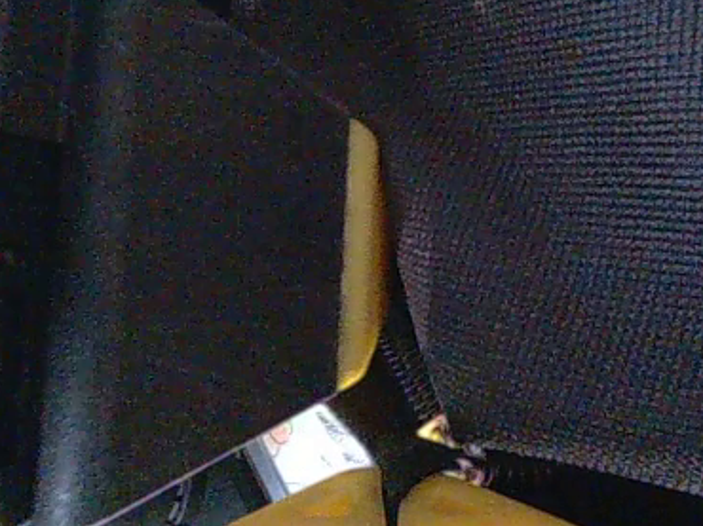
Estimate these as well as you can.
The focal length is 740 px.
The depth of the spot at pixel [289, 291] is 8.7 cm.
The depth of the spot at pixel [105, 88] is 7.2 cm.
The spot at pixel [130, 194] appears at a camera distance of 7.2 cm.
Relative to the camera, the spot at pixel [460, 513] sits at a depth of 7.8 cm.
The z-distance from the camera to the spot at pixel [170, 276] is 7.5 cm.
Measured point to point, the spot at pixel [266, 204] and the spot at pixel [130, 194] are 1.7 cm apart.
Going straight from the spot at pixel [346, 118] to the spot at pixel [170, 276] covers 3.3 cm.
